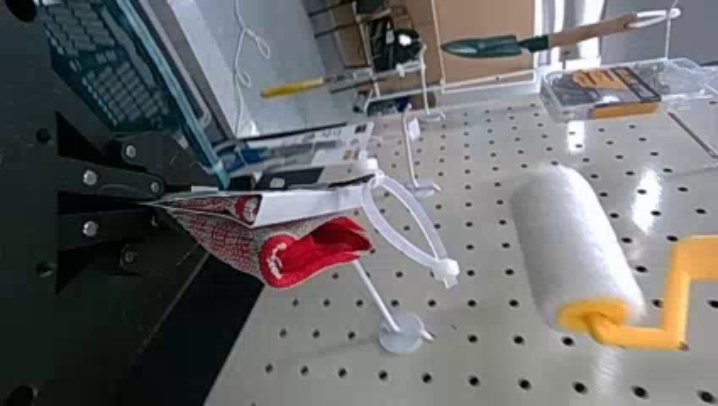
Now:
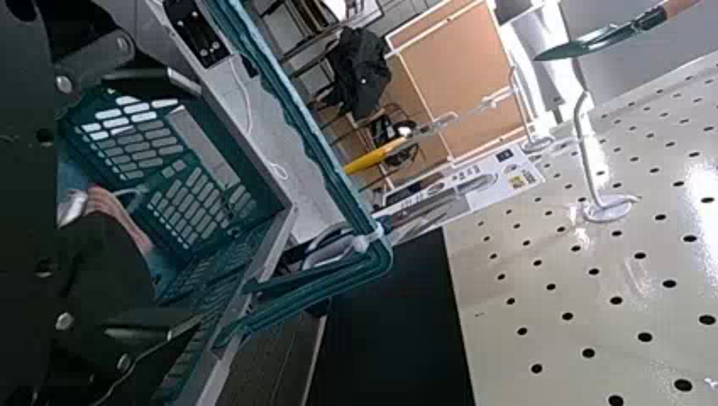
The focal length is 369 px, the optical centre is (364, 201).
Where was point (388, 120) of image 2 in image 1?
[391, 24]
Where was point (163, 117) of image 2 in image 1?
[97, 11]
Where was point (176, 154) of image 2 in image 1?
[108, 45]
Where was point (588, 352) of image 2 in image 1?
[336, 275]
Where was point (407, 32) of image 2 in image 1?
out of view
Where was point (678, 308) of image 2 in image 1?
[393, 264]
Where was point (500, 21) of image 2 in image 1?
out of view
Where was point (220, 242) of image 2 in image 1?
[143, 127]
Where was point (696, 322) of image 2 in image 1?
[393, 274]
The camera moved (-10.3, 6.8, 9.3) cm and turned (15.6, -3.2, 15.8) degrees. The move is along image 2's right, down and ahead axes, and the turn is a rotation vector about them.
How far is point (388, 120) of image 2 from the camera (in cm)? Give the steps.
Match in image 1: (391, 24)
Lens distortion: small
With the camera's turn undone = (391, 24) rotated by (-15.6, 3.2, -15.8) degrees = (376, 131)
Parallax in x = 376 - 388 = -12 px
Pixels from centre = 376 - 364 = 12 px
Depth = (focal length * move right - pixels from centre * move ahead) / parallax = (369 * (-10.3) - 12 * 9.3) / (-12) = (-3800.7 - 111.6) / (-12) = -3912.3 / (-12) = 326.0 cm
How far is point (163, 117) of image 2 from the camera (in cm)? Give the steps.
Match in image 1: (97, 11)
Lens distortion: small
With the camera's turn undone = (97, 11) rotated by (-15.6, 3.2, -15.8) degrees = (120, 195)
Parallax in y = 195 - 117 = 78 px
Pixels from centre = 195 - 201 = -6 px
Depth = (focal length * move down - pixels from centre * move ahead) / parallax = (369 * 6.8 - (-6) * 9.3) / 78 = (2509.2 - (-55.8)) / 78 = 2565 / 78 = 32.9 cm
